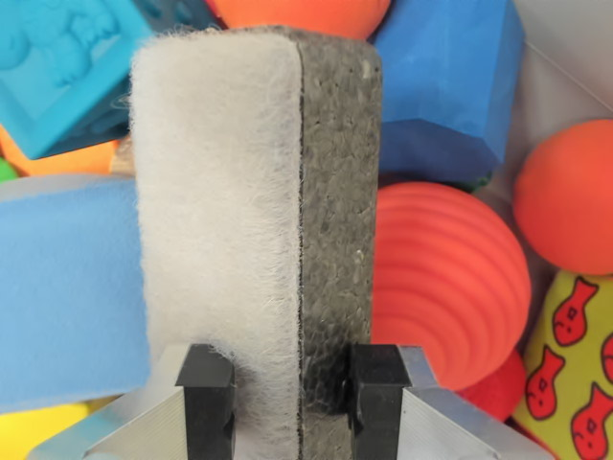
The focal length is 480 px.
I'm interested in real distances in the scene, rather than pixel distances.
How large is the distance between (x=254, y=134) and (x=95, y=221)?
66 mm

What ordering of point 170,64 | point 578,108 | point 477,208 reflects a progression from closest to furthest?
point 170,64 < point 477,208 < point 578,108

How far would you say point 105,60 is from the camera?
12.8 cm

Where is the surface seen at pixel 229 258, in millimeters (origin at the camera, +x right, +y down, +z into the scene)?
(-22, 7, 126)

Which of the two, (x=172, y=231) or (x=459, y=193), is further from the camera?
(x=459, y=193)

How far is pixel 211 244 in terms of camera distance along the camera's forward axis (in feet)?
0.418

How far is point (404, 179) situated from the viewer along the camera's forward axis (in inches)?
7.33

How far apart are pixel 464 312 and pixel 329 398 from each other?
0.048 meters

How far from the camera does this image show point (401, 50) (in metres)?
0.152

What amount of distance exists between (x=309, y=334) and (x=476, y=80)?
0.090 meters

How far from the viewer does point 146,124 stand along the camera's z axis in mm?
128

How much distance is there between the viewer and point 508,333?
0.155 metres

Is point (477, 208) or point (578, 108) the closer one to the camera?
point (477, 208)

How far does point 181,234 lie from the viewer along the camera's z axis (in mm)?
131

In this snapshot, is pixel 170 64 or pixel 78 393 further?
pixel 78 393

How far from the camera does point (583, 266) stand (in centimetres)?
18.5

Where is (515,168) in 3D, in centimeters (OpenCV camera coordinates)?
(8.6, -2.7, 20.6)

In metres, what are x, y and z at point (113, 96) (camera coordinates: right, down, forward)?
(-0.056, -0.038, 0.136)

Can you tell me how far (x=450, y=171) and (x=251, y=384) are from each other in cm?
9.8

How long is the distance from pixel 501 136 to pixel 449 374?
0.077 meters

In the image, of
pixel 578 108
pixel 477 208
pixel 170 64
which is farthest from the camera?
pixel 578 108

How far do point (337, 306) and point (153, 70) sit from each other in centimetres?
7.9

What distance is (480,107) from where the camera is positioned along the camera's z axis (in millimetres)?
145
